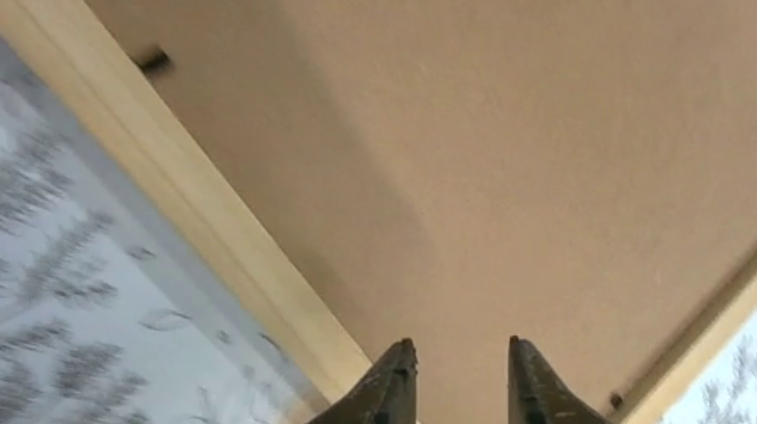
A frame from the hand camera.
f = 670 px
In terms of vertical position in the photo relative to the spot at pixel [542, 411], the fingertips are further up.
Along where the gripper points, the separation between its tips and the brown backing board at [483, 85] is 7.6 cm.
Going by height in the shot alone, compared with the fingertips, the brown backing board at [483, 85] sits higher.
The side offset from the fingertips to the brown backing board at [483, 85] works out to 0.6 cm to the right.
